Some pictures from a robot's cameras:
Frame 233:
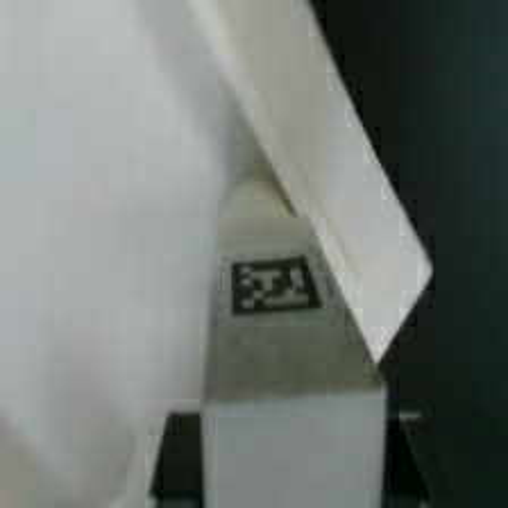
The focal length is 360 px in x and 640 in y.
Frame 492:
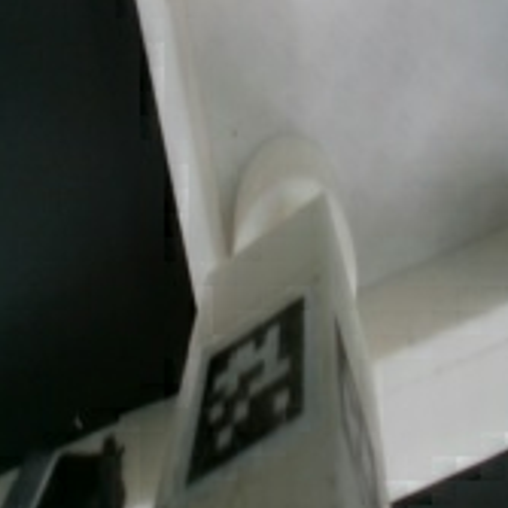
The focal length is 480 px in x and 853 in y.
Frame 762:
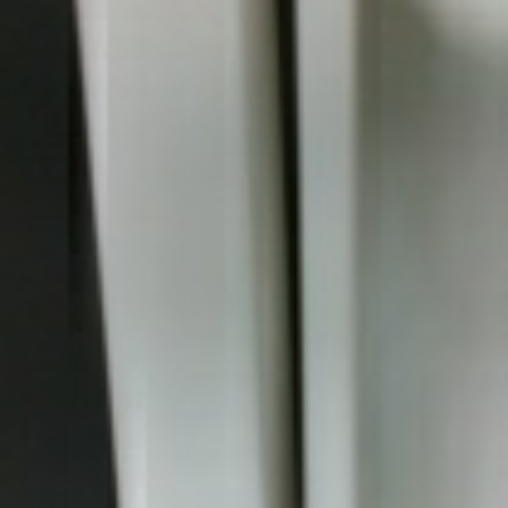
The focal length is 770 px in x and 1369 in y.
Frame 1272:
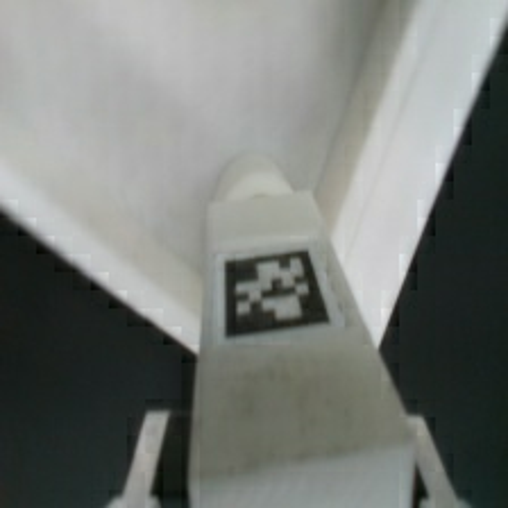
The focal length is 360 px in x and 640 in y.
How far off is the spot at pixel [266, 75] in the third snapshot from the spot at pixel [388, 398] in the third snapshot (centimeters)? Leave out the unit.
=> 4.3
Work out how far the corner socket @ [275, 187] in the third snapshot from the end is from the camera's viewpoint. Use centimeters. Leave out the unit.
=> 12.8
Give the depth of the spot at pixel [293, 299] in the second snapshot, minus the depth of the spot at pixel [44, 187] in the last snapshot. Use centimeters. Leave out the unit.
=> -3.3
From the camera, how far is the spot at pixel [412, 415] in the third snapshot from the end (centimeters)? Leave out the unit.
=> 13.5
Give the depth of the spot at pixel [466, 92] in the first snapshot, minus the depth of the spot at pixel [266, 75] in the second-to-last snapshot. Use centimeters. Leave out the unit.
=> 5.1
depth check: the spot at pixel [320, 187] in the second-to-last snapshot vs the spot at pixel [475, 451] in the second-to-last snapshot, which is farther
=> spot at pixel [475, 451] in the second-to-last snapshot
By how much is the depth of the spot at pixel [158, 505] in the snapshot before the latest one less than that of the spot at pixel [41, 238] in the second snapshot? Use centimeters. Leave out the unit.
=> 3.9
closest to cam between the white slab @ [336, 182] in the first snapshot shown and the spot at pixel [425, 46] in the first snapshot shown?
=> white slab @ [336, 182] in the first snapshot shown
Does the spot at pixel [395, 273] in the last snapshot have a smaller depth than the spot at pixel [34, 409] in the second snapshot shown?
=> Yes
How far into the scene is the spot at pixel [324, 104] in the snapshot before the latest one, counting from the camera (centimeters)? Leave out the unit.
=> 10.0
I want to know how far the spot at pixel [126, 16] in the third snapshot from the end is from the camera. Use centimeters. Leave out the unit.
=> 13.6
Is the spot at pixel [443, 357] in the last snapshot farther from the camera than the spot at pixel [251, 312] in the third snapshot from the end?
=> Yes
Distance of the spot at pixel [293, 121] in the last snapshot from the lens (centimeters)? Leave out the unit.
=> 14.0
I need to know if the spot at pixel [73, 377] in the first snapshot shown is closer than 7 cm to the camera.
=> No
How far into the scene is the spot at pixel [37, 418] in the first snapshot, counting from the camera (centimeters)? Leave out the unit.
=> 15.6
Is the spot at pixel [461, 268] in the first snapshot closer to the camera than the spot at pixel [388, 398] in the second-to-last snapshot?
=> No
